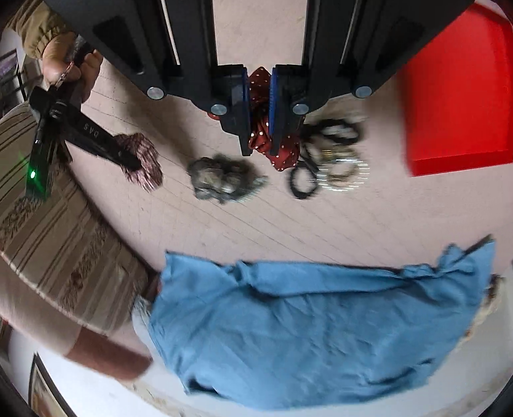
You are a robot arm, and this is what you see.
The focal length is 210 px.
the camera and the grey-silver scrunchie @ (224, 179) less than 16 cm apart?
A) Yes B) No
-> B
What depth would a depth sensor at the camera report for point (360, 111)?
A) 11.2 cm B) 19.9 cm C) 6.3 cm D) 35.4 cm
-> B
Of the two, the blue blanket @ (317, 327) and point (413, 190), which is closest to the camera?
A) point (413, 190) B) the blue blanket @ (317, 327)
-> A
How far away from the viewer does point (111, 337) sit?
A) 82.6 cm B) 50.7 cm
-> B
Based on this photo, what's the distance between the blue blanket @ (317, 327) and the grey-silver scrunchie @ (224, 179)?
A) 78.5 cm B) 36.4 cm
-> B
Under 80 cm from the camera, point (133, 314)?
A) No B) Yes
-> B
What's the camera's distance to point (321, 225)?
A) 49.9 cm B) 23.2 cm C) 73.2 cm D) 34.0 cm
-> D
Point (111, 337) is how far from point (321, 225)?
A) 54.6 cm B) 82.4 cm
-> B
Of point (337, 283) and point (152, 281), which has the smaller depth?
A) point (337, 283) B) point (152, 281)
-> A
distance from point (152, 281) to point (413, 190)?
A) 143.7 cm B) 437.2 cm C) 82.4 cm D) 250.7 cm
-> C
